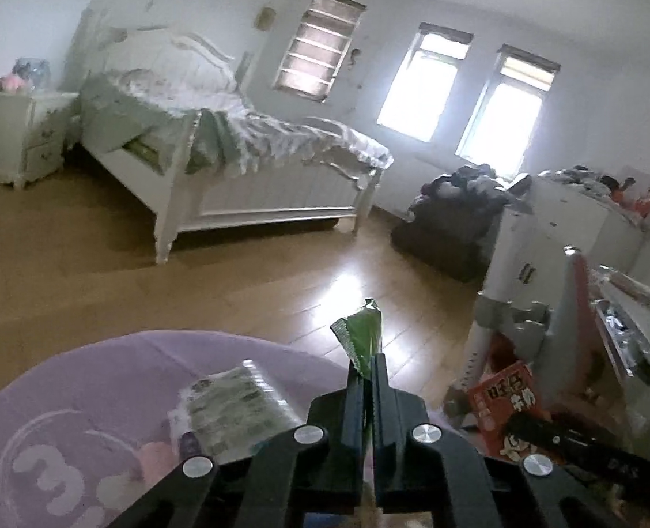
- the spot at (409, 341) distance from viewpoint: 172 centimeters
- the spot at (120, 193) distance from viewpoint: 208 centimeters
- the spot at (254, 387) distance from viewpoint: 29 centimeters
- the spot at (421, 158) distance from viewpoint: 356 centimeters
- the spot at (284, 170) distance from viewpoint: 196 centimeters
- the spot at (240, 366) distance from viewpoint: 30 centimeters
